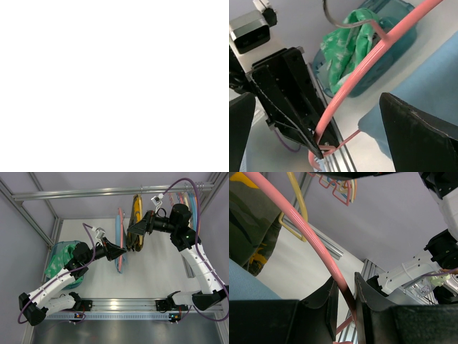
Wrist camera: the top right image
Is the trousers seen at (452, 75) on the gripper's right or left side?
Right.

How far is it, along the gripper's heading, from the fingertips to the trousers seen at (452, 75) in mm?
Roughly 68 millimeters.

